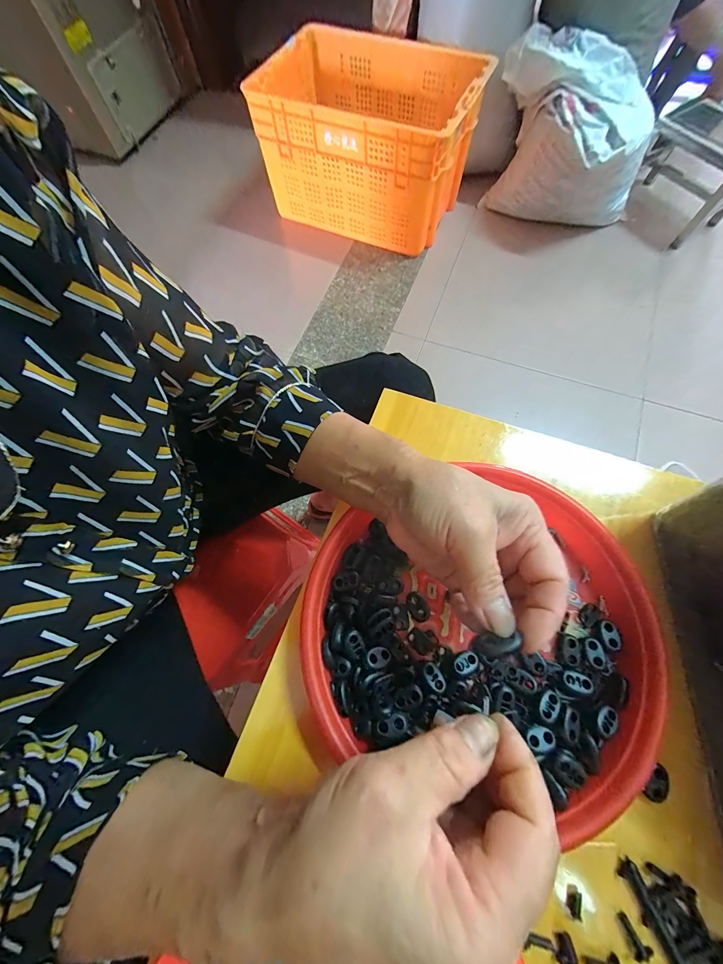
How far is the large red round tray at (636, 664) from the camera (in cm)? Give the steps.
Edges: (563, 493), (566, 852)
Actual size ≈ 25.8 cm
Size in pixels = √((566 - 563)² + (852 - 493)²) = 359 px
Focal length ≈ 330 px
Distance from the camera = focal length × actual size / size in pixels = 330 × 25.8 / 359 = 23.7 cm
